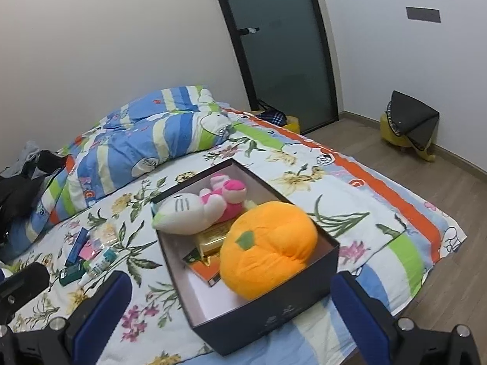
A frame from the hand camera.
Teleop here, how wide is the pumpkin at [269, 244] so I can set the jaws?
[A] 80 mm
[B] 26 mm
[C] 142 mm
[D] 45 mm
C
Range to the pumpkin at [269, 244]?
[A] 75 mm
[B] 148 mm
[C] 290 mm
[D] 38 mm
C
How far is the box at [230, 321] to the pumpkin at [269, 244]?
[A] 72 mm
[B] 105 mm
B
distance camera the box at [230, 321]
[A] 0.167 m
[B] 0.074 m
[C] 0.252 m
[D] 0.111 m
C
